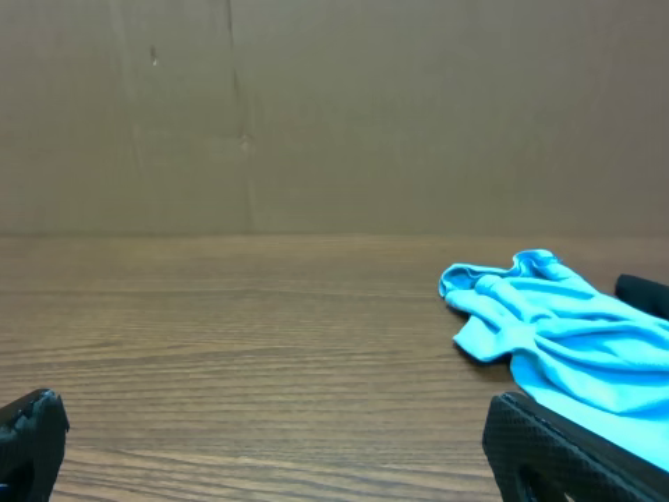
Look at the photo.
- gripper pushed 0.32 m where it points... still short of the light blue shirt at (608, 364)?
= no
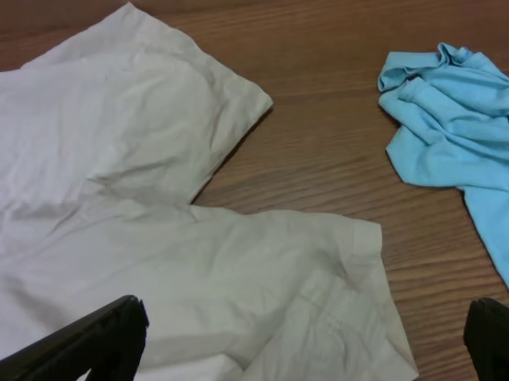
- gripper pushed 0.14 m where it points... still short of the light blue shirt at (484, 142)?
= yes
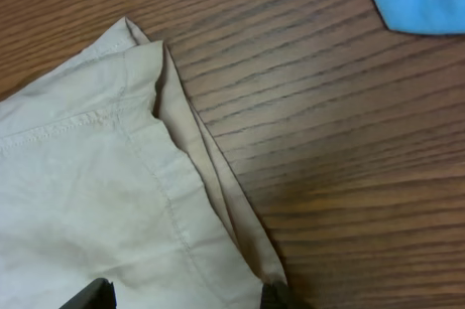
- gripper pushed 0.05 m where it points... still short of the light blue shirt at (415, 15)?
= yes
